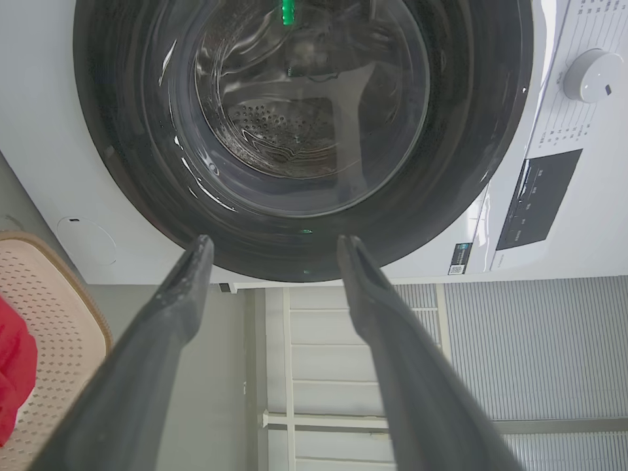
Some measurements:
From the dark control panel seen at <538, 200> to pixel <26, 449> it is 32.7 inches.
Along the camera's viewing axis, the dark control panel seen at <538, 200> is 20.2 inches out.
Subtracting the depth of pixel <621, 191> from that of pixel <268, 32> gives -5.3 inches.
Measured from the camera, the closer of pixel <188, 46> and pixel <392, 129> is pixel <188, 46>.
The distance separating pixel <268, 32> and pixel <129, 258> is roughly 17.2 inches.
